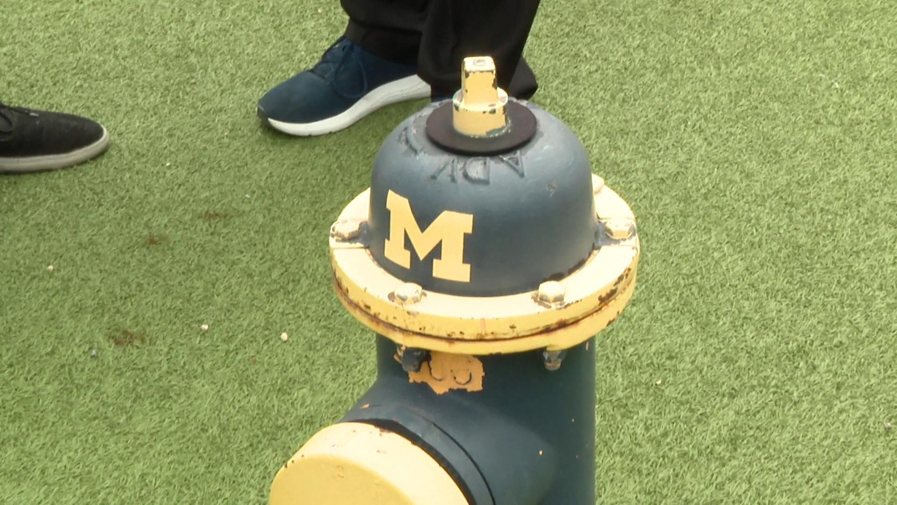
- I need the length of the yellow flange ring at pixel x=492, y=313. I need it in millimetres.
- 304 millimetres
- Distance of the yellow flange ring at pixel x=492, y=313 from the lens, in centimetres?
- 151.0 centimetres
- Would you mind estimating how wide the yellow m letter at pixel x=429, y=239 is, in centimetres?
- 9.5 centimetres
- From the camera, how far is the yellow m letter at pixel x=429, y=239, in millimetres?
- 1524 millimetres
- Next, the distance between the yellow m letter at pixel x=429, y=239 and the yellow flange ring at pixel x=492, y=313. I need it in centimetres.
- 9.9 centimetres
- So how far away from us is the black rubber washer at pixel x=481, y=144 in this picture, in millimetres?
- 1519 millimetres
